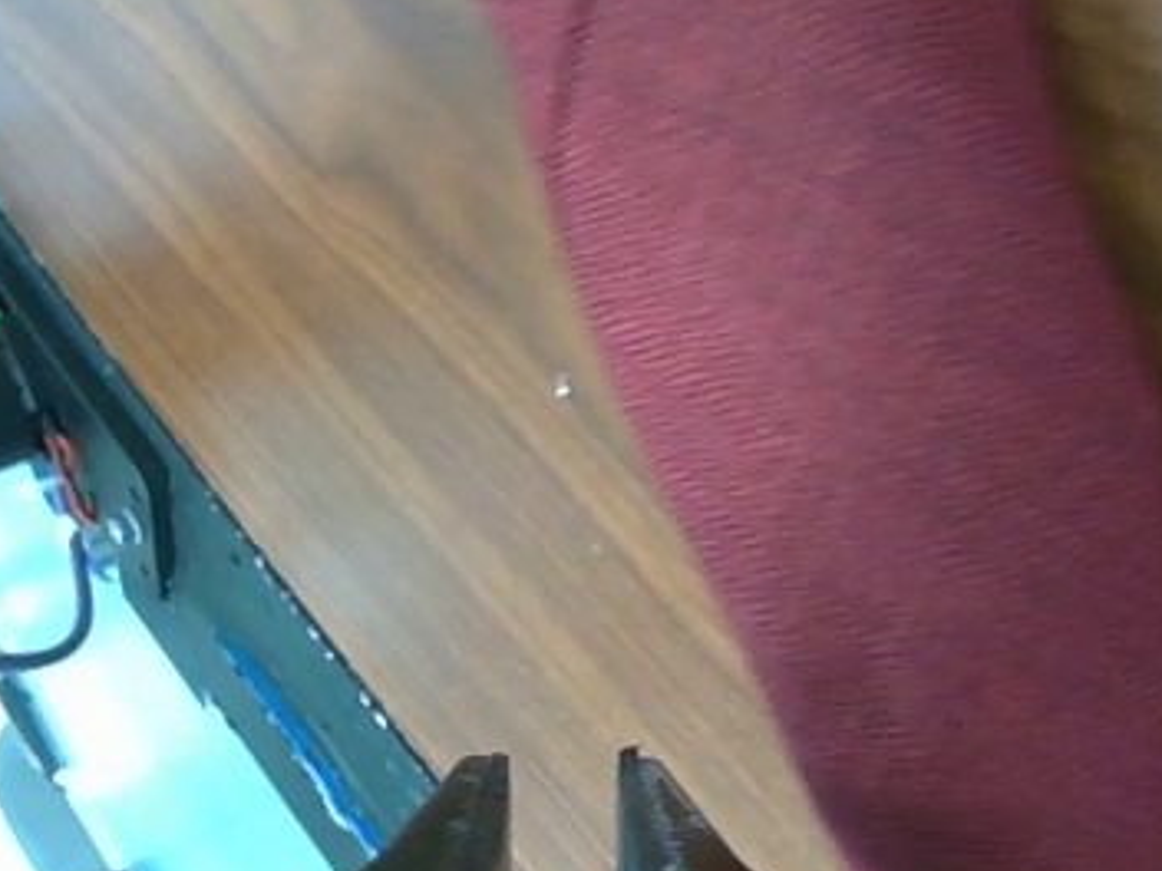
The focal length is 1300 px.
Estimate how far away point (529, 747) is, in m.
0.293
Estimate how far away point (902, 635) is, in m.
0.134
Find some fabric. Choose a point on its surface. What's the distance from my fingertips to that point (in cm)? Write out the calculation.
Where the fingertips would meet: pixel (559, 774), depth: about 14.9 cm
Fabric: pixel (760, 11), depth: about 11.9 cm
Ahead = object depth - fingertip depth = 11.9 - 14.9 = -3.0 cm
Right of the fingertips: about 1.9 cm
Down from the fingertips: about -7.4 cm
Total distance = sqrt(ahead^2 + right^2 + down^2) = sqrt((-3.0)^2 + 1.9^2 + (-7.4)^2) = 8.2 cm
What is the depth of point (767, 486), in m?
0.138
